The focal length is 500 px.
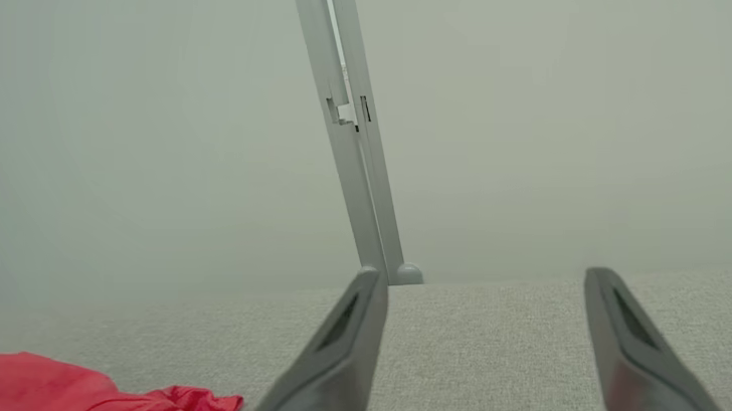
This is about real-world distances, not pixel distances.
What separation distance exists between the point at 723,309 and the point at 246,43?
66.3 centimetres

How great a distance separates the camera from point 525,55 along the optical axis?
622 mm

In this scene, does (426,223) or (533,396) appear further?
(426,223)

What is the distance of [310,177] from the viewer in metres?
0.79

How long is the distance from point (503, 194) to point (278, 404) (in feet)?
2.15

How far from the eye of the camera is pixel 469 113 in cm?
67.2

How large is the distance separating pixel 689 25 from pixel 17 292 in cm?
123.4

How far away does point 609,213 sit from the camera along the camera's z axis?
2.145ft

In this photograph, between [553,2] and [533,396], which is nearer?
[533,396]

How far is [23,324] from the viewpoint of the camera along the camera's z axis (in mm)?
566

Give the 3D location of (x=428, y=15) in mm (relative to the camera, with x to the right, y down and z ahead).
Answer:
(82, -241, 646)

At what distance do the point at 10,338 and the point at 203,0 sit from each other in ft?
1.53

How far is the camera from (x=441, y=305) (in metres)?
0.41

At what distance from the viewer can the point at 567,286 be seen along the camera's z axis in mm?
413

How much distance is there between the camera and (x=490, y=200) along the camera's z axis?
2.315ft

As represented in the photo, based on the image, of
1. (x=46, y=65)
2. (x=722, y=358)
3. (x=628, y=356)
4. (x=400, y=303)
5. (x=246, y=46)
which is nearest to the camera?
(x=628, y=356)

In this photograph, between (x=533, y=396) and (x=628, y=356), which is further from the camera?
(x=533, y=396)

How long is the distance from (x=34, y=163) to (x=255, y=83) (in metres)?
0.44

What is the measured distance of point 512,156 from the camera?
672 millimetres

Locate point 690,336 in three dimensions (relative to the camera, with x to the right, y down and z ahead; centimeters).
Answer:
(22.1, 8.9, 29.9)

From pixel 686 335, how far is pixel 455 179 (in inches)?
17.24

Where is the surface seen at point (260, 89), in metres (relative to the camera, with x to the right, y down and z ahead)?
(-0.142, -0.161, 0.758)

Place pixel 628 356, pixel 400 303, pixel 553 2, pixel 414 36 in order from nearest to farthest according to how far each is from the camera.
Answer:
pixel 628 356
pixel 400 303
pixel 553 2
pixel 414 36
